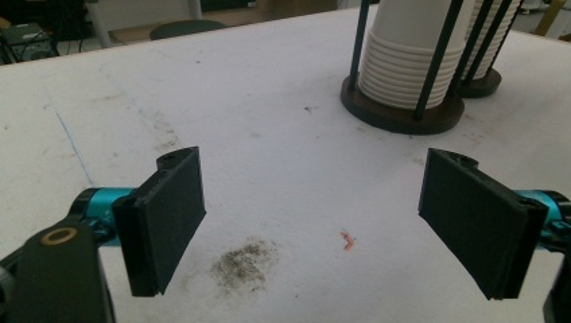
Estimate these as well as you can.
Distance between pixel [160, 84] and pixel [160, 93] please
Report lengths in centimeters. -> About 2.1 cm apart.
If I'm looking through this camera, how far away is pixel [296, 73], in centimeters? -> Maybe 32.3 cm.
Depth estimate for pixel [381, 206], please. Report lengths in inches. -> 6.8 in, roughly.
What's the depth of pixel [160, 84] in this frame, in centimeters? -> Close to 28.7 cm.
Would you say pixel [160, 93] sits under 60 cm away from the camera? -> yep
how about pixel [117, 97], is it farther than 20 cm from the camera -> yep
